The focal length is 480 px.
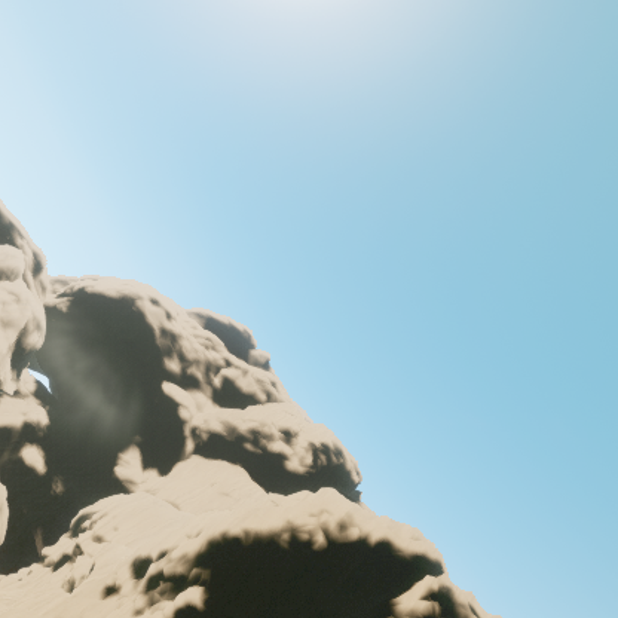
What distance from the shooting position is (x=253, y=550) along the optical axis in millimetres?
32369

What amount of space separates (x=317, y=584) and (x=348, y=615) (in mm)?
2592

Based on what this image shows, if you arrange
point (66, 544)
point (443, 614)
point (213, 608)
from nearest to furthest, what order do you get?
point (213, 608) < point (443, 614) < point (66, 544)

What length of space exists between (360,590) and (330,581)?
2064 mm

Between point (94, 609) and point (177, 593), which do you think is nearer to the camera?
point (177, 593)

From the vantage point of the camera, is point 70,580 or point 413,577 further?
point 70,580

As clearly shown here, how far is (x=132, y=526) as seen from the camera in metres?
49.2

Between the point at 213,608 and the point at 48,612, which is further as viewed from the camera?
the point at 48,612

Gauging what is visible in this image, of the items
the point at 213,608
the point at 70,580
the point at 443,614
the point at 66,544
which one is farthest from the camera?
the point at 66,544

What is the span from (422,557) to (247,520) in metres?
11.7

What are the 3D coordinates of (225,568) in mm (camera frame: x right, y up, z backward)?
(-5610, -15901, -31618)

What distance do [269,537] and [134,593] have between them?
10.8m

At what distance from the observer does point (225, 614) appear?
30.4 metres

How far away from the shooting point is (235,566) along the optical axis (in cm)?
3167

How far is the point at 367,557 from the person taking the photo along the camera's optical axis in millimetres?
33168

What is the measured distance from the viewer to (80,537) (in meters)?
47.9

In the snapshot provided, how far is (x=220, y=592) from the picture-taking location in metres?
30.6

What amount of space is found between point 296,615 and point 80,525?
1307 inches

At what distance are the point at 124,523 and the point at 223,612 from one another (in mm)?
23475

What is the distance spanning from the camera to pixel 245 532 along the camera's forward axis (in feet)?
107

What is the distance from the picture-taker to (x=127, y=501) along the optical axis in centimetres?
5346

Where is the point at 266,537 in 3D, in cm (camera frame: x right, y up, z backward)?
(-314, -1456, -3308)

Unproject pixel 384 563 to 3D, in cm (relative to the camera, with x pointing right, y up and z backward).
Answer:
(431, -1569, -3307)
